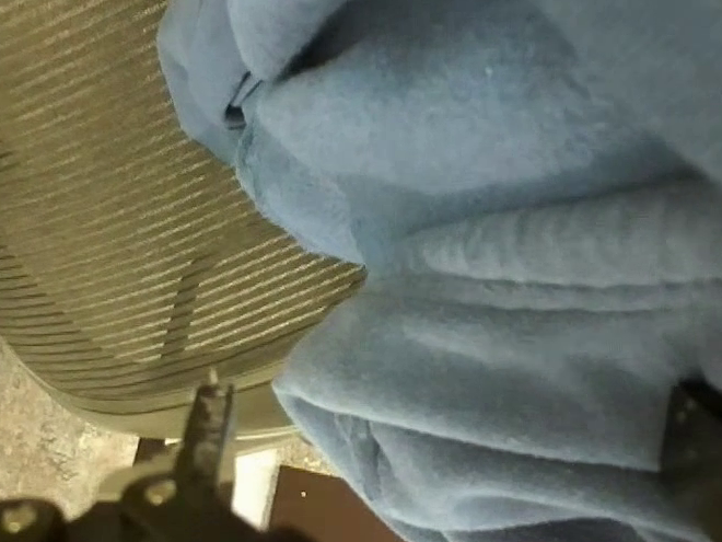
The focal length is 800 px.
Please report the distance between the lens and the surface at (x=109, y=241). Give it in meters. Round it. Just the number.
0.66
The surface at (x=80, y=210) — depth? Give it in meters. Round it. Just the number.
0.65
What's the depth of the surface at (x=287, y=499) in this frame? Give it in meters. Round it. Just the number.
1.37
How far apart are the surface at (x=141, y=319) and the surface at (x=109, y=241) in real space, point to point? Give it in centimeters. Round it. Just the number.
8
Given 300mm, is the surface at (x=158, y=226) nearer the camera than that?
no
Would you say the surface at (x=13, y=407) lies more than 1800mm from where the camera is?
no
